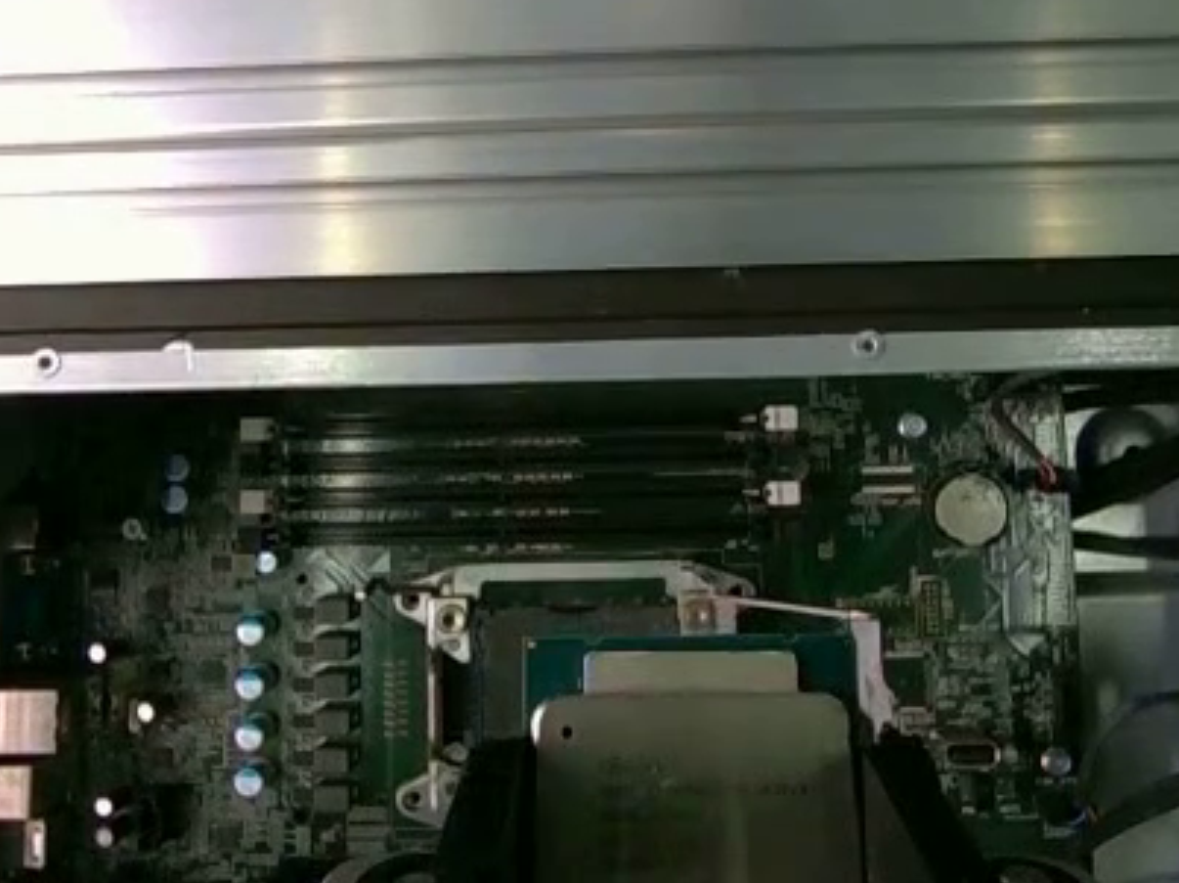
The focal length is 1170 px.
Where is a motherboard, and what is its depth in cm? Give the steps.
Pixel: (350, 588)
Endpoints: (79, 652), (1075, 602)
Apparent span = √((1075 − 79)² + (652 − 602)²) = 997 px
Real span ≈ 28.3 cm
Distance from the camera = focal length × real span ÷ apparent span = 1170 × 28.3 ÷ 997 = 33.2 cm
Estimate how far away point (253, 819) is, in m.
0.33
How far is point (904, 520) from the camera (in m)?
0.33
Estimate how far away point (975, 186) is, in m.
0.37
